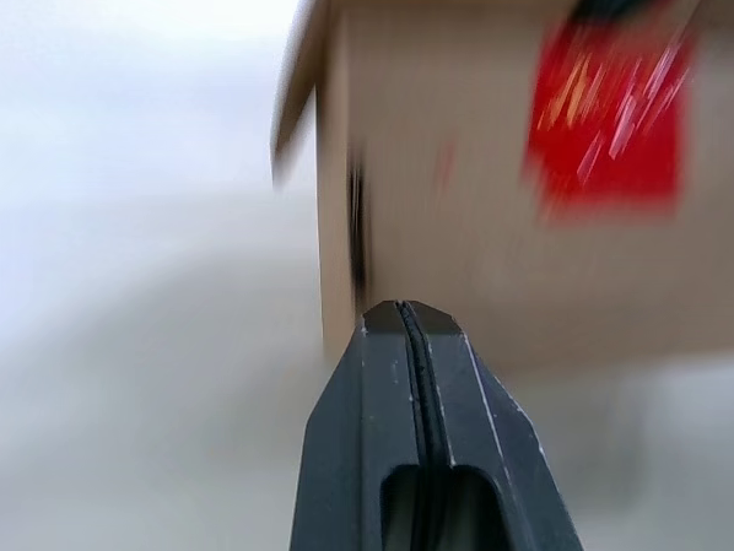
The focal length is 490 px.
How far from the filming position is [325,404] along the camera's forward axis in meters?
0.067

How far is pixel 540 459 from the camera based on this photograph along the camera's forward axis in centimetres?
6.1

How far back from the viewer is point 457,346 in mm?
72

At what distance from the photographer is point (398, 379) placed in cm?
6.6

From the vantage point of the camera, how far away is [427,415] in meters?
0.063

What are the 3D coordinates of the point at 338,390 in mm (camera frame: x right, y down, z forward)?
(-4, 16, 68)

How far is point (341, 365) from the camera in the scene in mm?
73

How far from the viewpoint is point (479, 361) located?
2.88 inches

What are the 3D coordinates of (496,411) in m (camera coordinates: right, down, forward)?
(0.017, 0.018, 0.065)

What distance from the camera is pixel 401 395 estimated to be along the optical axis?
6.4cm

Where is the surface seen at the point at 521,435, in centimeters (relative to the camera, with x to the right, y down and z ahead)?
(2.0, 2.1, 6.3)

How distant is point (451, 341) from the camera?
7.3cm
